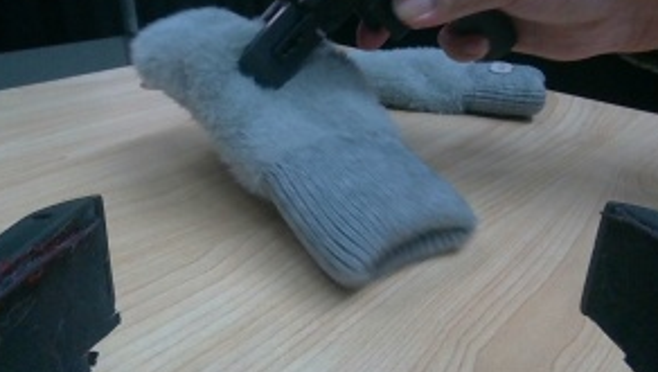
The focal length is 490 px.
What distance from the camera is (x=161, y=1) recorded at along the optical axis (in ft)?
4.70

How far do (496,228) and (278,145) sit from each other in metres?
0.12

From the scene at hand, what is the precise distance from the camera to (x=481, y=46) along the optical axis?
0.25 metres

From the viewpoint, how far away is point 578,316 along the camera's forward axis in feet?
0.65

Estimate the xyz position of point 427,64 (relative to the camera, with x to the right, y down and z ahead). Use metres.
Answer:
(0.080, -0.100, 0.412)

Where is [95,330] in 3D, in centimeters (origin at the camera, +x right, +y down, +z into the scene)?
(-4.1, 2.5, 8.3)

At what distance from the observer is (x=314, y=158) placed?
223mm

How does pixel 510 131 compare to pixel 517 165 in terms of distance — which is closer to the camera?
pixel 517 165

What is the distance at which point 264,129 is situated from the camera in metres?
0.23

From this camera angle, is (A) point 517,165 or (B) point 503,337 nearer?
(B) point 503,337

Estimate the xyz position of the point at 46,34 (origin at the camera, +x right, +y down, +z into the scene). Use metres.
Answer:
(-0.784, -0.419, 1.320)

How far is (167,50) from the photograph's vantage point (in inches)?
9.83

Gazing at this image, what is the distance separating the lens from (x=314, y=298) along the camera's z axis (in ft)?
0.66

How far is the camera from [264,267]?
21.8 centimetres

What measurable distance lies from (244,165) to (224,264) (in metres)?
0.05

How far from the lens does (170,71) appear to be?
248 millimetres

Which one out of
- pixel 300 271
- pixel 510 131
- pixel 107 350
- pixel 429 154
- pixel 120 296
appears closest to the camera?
pixel 107 350

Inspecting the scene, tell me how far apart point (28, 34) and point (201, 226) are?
4.506ft

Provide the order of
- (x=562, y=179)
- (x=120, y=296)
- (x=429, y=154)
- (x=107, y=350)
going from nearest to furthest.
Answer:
(x=107, y=350)
(x=120, y=296)
(x=562, y=179)
(x=429, y=154)

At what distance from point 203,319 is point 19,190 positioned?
163mm

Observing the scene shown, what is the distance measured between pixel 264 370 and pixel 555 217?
181 mm

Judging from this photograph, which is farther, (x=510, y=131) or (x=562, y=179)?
(x=510, y=131)

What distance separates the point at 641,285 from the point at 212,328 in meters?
0.14
